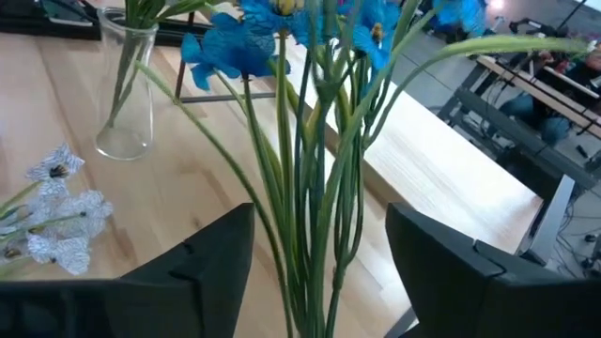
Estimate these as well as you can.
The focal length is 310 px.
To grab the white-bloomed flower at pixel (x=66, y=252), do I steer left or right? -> Left.
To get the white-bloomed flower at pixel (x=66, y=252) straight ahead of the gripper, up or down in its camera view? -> Down, in its own frame.
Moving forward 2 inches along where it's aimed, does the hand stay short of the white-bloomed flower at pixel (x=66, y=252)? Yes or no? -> yes
